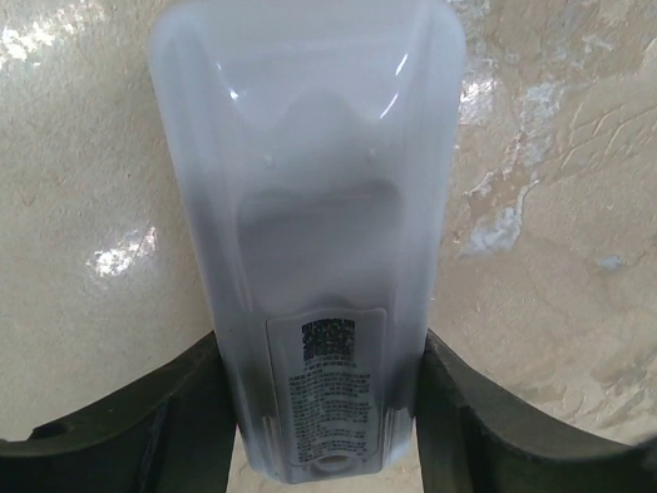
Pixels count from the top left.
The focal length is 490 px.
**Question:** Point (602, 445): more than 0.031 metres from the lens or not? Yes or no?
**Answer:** yes

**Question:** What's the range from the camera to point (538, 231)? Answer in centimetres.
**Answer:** around 15.3 centimetres

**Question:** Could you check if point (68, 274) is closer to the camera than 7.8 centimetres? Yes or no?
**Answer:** no

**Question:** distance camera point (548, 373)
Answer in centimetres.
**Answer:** around 17.9 centimetres

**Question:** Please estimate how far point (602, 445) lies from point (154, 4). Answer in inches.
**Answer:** around 4.8 inches

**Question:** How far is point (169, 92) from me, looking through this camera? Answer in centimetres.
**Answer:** around 7.5 centimetres

